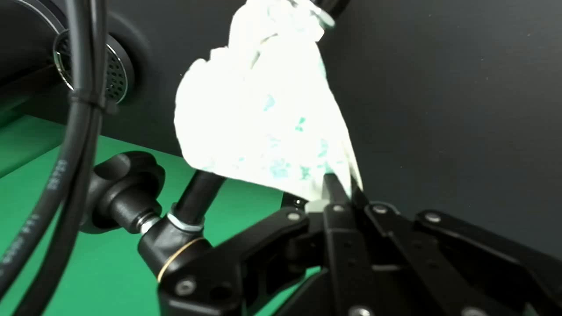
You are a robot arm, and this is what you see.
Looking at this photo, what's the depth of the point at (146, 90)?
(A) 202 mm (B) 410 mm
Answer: (B) 410 mm
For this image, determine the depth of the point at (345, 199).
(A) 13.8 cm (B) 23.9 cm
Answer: (A) 13.8 cm
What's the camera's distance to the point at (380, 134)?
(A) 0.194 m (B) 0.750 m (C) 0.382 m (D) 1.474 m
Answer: (C) 0.382 m
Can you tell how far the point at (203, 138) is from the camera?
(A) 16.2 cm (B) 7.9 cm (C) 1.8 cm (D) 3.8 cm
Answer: (A) 16.2 cm
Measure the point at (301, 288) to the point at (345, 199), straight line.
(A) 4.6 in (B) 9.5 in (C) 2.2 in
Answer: (C) 2.2 in
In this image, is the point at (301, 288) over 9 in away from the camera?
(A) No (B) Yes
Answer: (A) No
